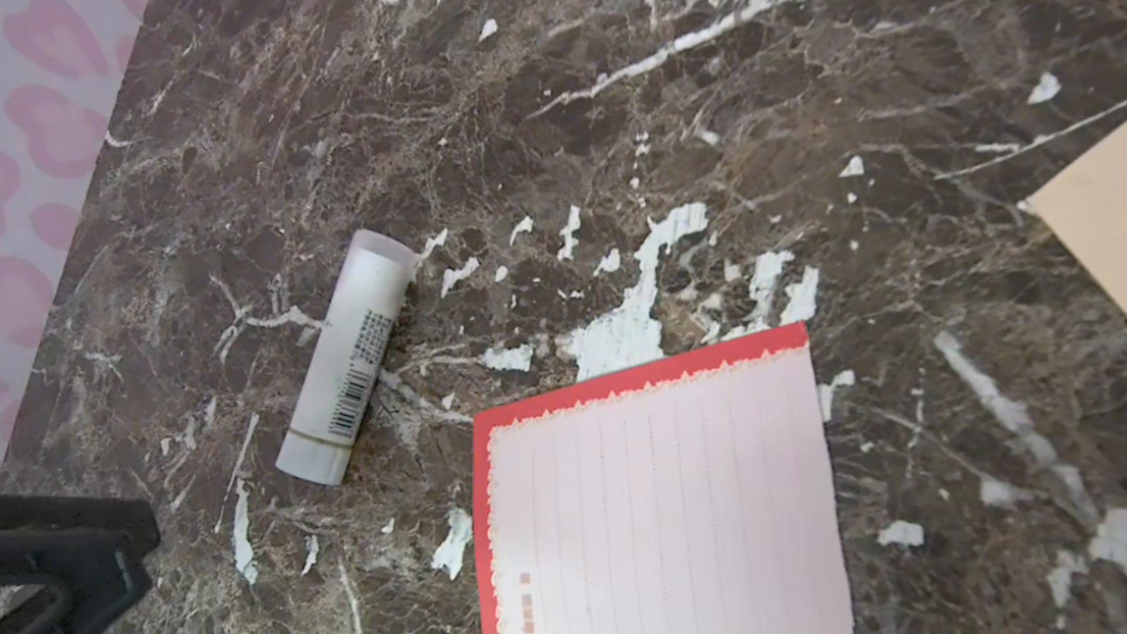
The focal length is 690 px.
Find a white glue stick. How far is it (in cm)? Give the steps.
Location: (373, 279)
Edges: (305, 478), (388, 237)
Size in the image = √((388 - 305)² + (478 - 237)²) = 255 px
Real size ≈ 9.7 cm
Distance from the camera = focal length · real size / size in the image = 690 · 9.7 / 255 = 26.2 cm
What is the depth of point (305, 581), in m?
0.29
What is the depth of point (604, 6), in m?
0.28
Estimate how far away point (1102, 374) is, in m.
0.17
